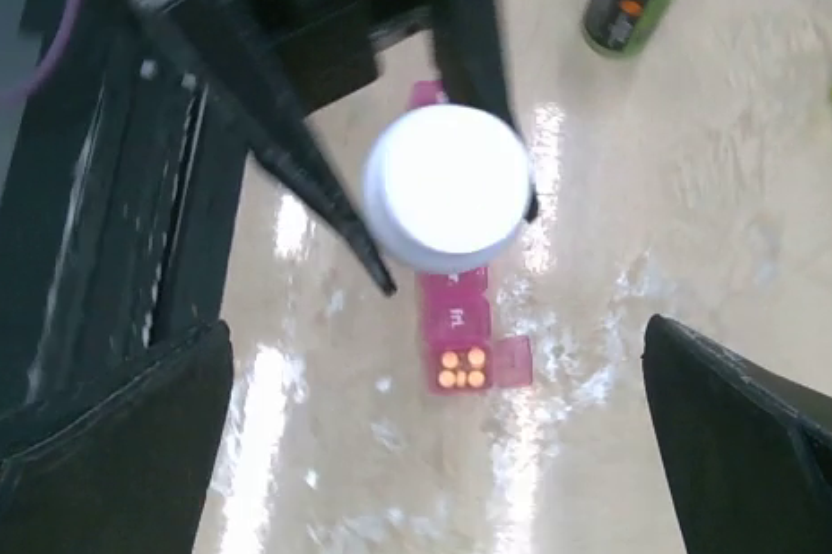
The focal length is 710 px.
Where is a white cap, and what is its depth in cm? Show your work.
Location: (447, 167)
Endpoints: (447, 104), (447, 273)
Size in pixels = 273 - 104 = 169 px
Real size ≈ 4.4 cm
Depth = focal length × real size / size in pixels = 710 × 4.4 / 169 = 18.5 cm
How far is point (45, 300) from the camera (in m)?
0.432
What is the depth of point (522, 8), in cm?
49.4
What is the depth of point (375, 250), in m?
0.233
